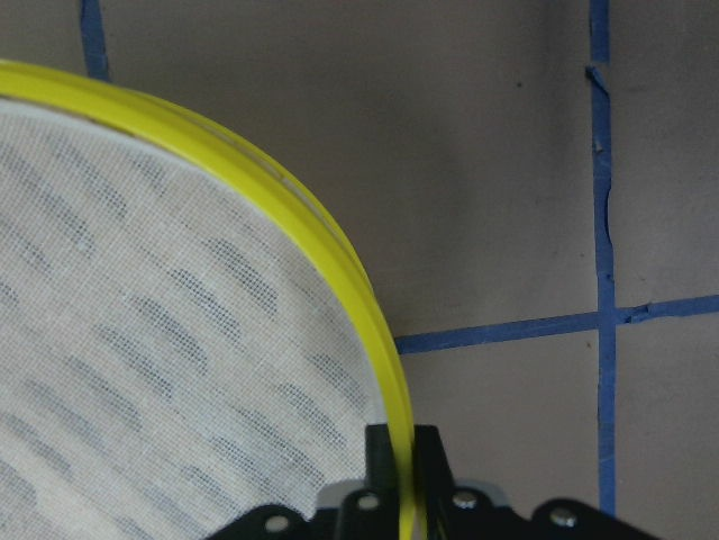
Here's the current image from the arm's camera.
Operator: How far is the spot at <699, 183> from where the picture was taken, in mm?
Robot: Approximately 276 mm.
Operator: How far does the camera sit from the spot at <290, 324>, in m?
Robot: That's 0.155 m.
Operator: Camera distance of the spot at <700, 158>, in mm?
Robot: The spot at <700, 158> sits about 274 mm away.
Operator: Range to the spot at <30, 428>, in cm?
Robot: About 16.5 cm from the camera.
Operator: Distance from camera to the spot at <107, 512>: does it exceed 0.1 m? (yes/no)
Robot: yes
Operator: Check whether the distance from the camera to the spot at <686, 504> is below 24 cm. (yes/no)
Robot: no
